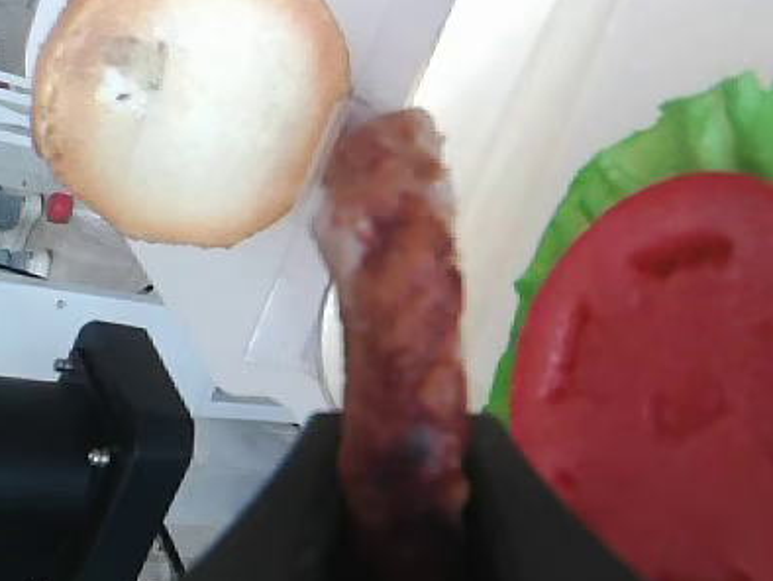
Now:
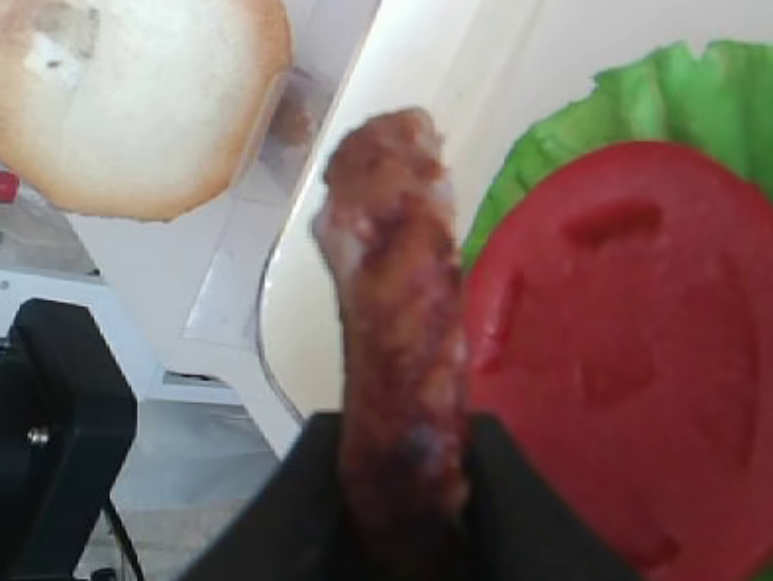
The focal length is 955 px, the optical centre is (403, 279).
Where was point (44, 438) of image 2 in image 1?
[104, 459]
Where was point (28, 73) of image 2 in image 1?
[98, 106]
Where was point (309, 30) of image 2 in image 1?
[367, 59]
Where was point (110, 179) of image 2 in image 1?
[175, 206]
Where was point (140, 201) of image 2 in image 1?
[203, 227]
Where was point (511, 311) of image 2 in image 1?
[576, 340]
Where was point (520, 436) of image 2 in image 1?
[587, 466]
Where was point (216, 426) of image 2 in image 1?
[264, 444]
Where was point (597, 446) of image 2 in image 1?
[666, 478]
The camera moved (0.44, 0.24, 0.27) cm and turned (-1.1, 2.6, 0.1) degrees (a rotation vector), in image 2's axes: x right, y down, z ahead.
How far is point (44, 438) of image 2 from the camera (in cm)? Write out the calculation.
In image 1: (104, 459)
Lens distortion: small
Without the rotation = (104, 459) rotated by (1.1, -2.6, -0.1) degrees = (57, 443)
Parallax in x = 57 - 44 = 13 px
Pixels from centre = 57 - 403 = -346 px
Depth = (focal length × move right - pixels from centre × move ahead) / parallax = (955 × 0.44 - (-346) × 0.27) / 13 = (420.2 - (-93.42)) / 13 = 513.62 / 13 = 39.5 cm
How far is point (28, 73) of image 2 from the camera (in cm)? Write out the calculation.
In image 1: (98, 106)
Lens distortion: small
Without the rotation = (98, 106) rotated by (1.1, -2.6, -0.1) degrees = (48, 85)
Parallax in x = 48 - 28 = 20 px
Pixels from centre = 48 - 403 = -355 px
Depth = (focal length × move right - pixels from centre × move ahead) / parallax = (955 × 0.44 - (-355) × 0.27) / 20 = (420.2 - (-95.85)) / 20 = 516.05 / 20 = 25.8 cm
